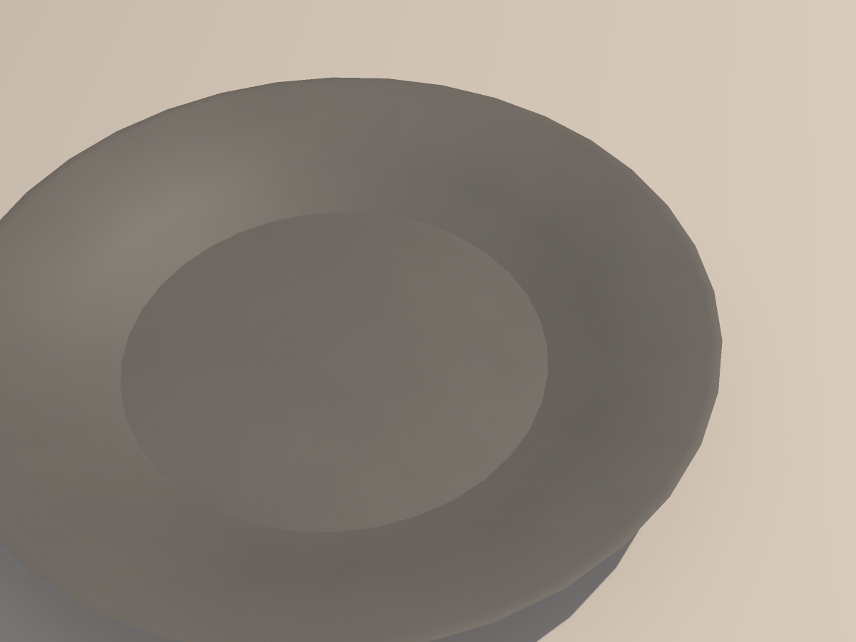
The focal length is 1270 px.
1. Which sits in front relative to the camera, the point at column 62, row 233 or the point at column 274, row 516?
the point at column 274, row 516
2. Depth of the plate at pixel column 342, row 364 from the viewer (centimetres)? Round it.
37 centimeters
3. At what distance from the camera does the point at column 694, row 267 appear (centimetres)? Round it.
37 centimeters
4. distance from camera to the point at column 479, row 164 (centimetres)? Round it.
42 centimeters
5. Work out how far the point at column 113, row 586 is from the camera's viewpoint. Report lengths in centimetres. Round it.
30 centimeters
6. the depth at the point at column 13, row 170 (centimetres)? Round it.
44 centimeters
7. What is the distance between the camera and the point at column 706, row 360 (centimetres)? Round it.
35 centimeters
